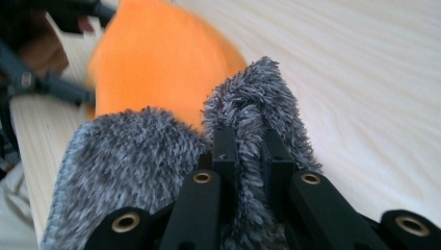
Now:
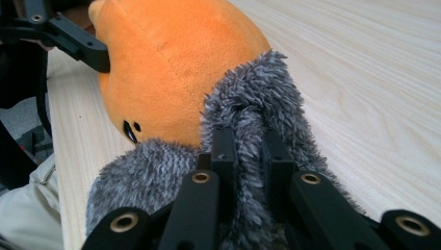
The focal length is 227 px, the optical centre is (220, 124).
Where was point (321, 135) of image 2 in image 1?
hidden
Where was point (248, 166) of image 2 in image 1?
moved
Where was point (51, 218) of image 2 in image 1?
[26, 226]
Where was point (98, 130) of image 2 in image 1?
[67, 139]
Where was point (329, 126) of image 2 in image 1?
hidden
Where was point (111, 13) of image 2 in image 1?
moved
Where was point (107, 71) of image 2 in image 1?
moved
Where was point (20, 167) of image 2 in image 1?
out of view
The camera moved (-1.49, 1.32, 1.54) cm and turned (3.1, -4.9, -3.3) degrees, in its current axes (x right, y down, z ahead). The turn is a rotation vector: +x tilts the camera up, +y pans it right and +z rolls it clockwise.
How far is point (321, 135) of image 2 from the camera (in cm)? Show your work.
Same point in image 1: hidden, so can't triangulate
Depth by eye ≈ 17.7 cm
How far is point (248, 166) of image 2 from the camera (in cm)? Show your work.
Same point in image 1: it moved, so can't triangulate
Depth by eye ≈ 8.6 cm
